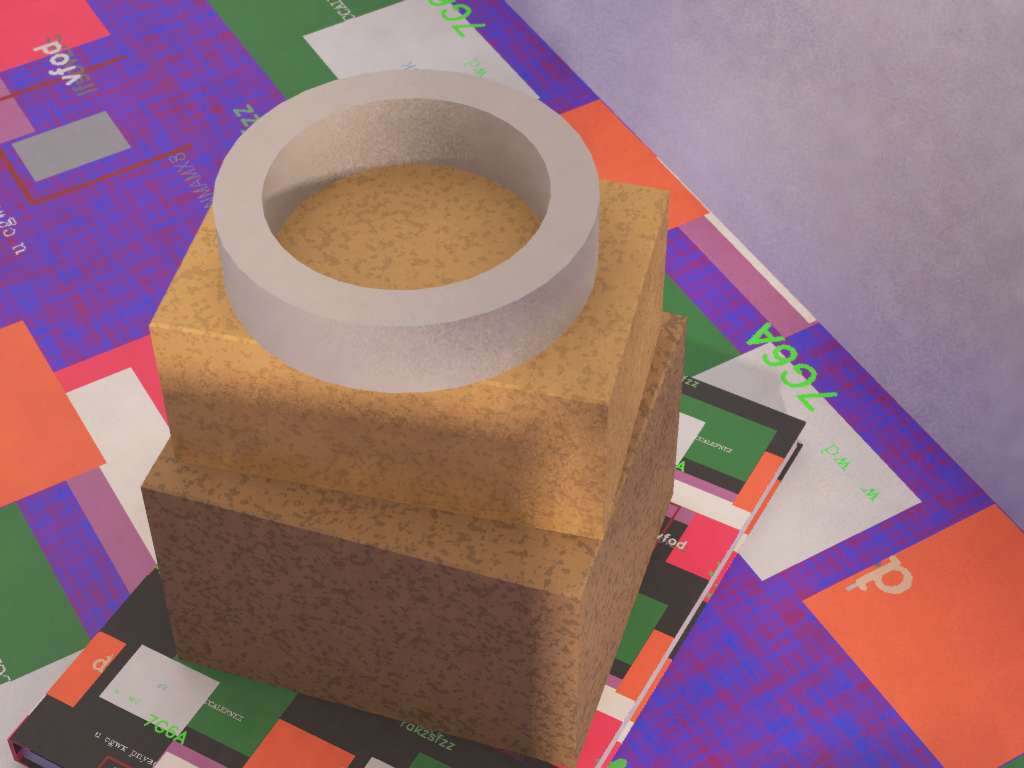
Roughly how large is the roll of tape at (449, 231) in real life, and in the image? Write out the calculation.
Actual span ≈ 9.9 cm
Edge pixels: (216, 231), (598, 231)
Span in pixels = 598 - 216 = 382 px
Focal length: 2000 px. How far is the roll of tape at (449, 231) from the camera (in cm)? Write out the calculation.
Depth = focal length × actual span / span in pixels = 2000 × 9.9 / 382 = 51.8 cm
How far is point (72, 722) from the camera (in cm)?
60.9
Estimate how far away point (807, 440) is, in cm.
70.2
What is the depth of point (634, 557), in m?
0.615
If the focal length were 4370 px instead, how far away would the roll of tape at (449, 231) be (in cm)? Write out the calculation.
Depth = focal length × actual span / span in pixels = 4370 × 9.9 / 382 = 113.3 cm
